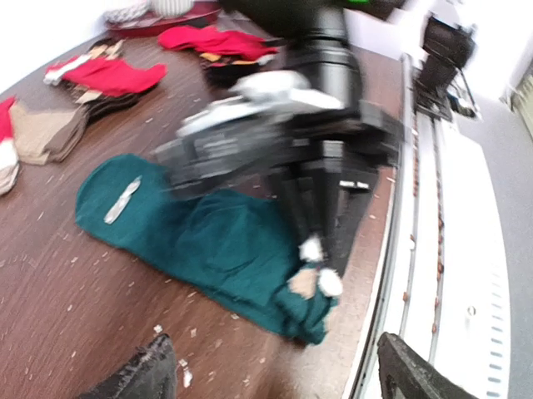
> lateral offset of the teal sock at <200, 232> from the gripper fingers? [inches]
From here, 2.2 inches left.
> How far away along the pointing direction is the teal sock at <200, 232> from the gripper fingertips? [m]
0.105 meters more.
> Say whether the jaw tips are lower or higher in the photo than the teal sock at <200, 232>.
The jaw tips are lower in the photo.
